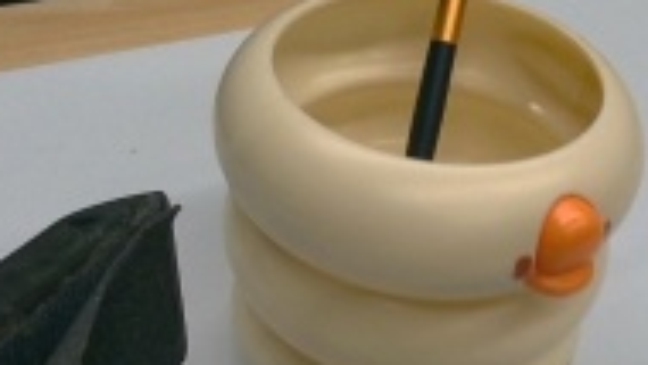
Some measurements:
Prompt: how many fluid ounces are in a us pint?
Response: 16 fluid ounces

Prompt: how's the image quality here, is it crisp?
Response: not really, it's a bit soft and low-res, but the main things are still easy to make out.

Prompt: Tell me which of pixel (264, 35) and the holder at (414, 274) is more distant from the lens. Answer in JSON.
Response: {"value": "pixel (264, 35)"}

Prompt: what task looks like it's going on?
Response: putting a thin stick-like item in a cup, or taking it out

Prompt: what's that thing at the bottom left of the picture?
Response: a dark, angular object, maybe a gripper finger

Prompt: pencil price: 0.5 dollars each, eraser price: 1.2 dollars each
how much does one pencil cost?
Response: a pencil costs 0.5 dollars.

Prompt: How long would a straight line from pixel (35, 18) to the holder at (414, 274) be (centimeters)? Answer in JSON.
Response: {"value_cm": 33.0}

